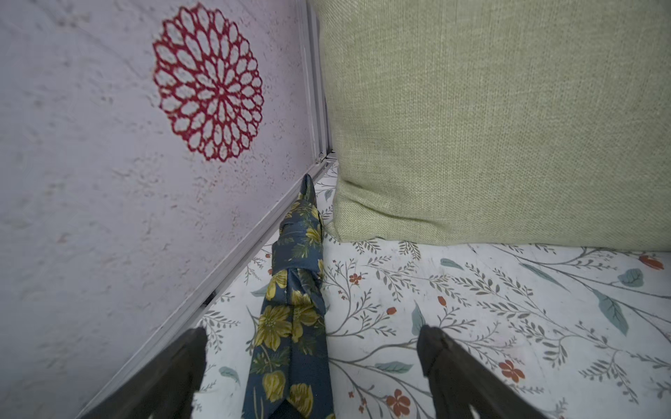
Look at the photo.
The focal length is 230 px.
**To get my fingers lined up with the folded blue floral cloth at (294, 308), which way and how far do I move sideways? Report lengths in mm. Reply in plain English.**
Seen from the wrist camera, the folded blue floral cloth at (294, 308) is offset from the fingertips by 24 mm to the left.

**To get my fingers lined up with the green pillow at (490, 119), which way and how far do I move sideways? Report lengths in mm. Reply in plain English.**
Seen from the wrist camera, the green pillow at (490, 119) is offset from the fingertips by 127 mm to the right.

**By how much should the gripper move forward to bring its tips level with the folded blue floral cloth at (294, 308)? Report lengths in mm. Reply in plain English.**
Looking down the gripper's axis, the fingertips are behind the folded blue floral cloth at (294, 308) by 100 mm.

